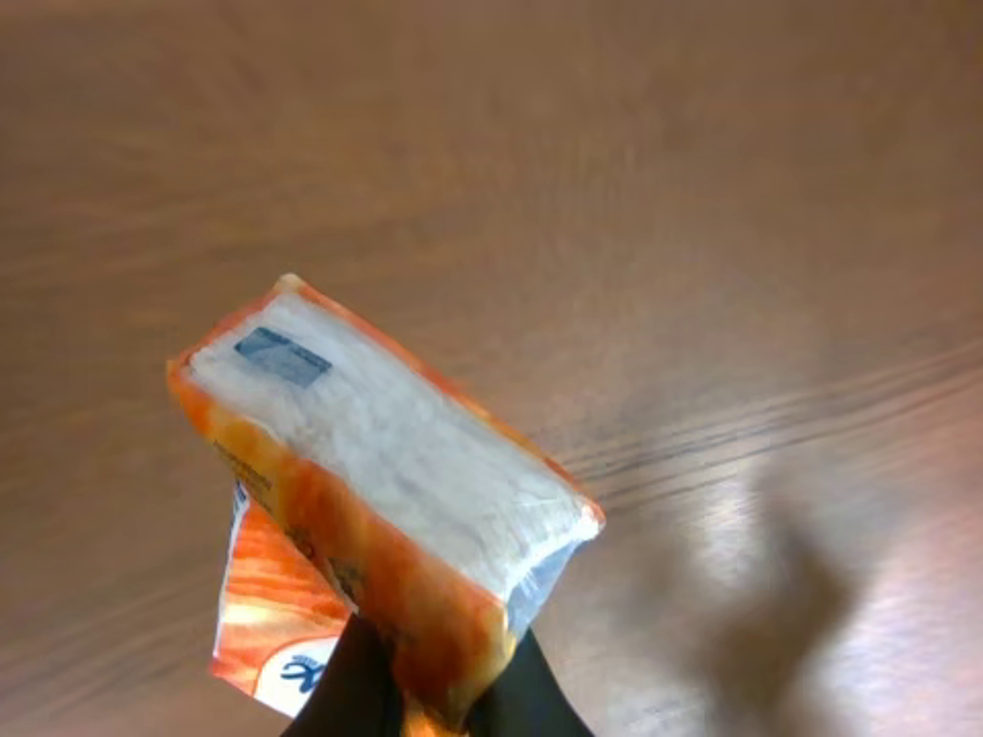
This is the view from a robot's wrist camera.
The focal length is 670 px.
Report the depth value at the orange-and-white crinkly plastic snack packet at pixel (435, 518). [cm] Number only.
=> 7.5
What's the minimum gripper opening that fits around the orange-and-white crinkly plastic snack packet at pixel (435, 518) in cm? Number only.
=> 2.9
